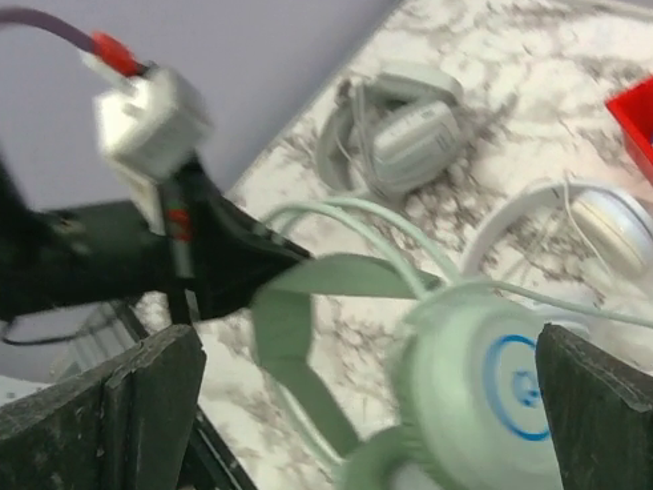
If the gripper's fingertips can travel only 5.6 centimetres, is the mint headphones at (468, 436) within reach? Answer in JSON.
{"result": false}

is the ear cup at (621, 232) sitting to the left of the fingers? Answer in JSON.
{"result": false}

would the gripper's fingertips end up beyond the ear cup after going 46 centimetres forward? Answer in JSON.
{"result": true}

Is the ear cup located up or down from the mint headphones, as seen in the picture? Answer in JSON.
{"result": "up"}

